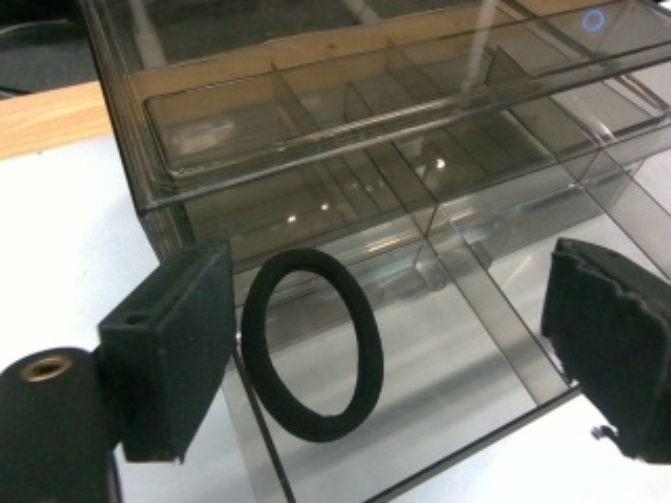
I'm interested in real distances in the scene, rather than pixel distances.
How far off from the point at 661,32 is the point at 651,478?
187 mm

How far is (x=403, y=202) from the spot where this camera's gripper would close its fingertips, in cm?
4.6

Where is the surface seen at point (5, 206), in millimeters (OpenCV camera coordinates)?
(-178, -24, 249)

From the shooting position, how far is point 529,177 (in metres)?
0.160

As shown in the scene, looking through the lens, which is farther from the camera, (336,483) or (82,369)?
(336,483)

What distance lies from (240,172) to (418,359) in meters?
0.125

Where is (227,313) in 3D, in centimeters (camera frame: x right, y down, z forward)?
(-2.2, 1.3, 9.3)

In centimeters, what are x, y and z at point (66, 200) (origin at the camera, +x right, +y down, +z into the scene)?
(-14.8, -2.8, 25.3)

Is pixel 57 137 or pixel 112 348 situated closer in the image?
pixel 112 348

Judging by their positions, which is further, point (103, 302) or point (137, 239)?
point (137, 239)

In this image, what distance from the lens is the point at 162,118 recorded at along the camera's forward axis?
0.449 ft

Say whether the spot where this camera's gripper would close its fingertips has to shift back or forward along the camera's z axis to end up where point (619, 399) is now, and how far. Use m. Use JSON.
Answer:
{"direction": "back", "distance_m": 0.037}

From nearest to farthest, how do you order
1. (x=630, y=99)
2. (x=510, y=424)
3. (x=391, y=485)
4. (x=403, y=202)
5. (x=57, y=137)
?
(x=510, y=424) → (x=403, y=202) → (x=391, y=485) → (x=630, y=99) → (x=57, y=137)

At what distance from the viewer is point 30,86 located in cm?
135.4

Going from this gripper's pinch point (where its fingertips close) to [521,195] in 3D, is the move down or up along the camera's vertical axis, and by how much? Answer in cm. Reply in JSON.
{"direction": "up", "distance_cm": 2.3}

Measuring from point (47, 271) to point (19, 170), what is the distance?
0.262 ft

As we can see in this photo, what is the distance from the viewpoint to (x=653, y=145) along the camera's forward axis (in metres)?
0.189

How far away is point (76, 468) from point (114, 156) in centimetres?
26.4

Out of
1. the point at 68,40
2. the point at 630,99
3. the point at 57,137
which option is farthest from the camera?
the point at 68,40

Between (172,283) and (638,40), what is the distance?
0.216 metres

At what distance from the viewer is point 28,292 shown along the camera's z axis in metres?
0.219

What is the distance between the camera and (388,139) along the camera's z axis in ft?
0.451

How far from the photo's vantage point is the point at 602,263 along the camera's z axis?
84mm

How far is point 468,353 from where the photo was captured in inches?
8.16

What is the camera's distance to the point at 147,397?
66mm

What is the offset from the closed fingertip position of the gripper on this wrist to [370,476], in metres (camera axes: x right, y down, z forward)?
(0.000, 0.085, 0.064)
